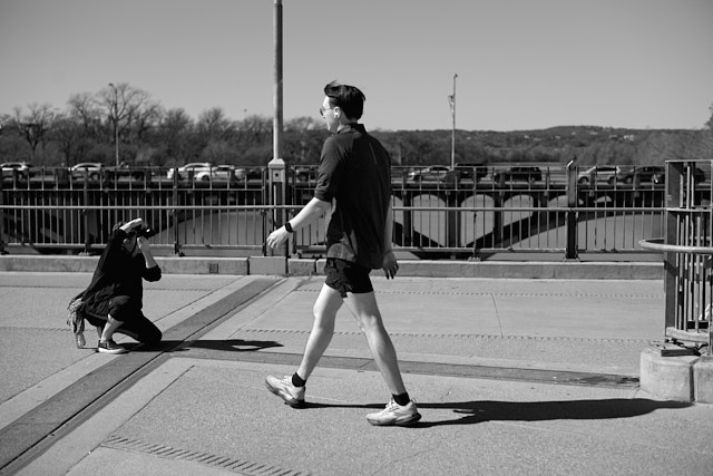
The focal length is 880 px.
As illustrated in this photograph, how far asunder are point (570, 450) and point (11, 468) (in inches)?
123

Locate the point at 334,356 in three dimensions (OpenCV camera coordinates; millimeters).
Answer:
(-182, 992, 7406)

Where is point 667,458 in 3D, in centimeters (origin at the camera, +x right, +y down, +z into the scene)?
(172, 122, 488)

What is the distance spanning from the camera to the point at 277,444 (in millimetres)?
5172

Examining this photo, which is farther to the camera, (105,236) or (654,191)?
(105,236)

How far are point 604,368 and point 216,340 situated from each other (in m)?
3.43

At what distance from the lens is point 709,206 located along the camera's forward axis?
20.1 feet

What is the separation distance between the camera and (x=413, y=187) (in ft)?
83.9

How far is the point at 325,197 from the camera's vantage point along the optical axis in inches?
209

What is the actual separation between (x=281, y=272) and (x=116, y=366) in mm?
5583

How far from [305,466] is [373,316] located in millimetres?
1014

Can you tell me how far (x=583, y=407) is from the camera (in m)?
5.85

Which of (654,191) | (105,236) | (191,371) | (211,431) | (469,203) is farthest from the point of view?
(469,203)

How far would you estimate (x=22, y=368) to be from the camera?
708cm

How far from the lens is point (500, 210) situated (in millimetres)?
12938

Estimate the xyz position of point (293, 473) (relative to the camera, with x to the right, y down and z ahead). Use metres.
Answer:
(-0.34, 1.26, 4.73)

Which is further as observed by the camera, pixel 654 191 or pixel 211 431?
pixel 654 191

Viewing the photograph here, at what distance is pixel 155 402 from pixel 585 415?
2.87 meters

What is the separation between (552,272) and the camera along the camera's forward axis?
40.2ft

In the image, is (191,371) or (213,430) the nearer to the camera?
(213,430)

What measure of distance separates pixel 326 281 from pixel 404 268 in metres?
6.87

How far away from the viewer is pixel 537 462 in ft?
15.9

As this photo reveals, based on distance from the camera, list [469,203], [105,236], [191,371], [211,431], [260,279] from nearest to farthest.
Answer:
1. [211,431]
2. [191,371]
3. [260,279]
4. [105,236]
5. [469,203]
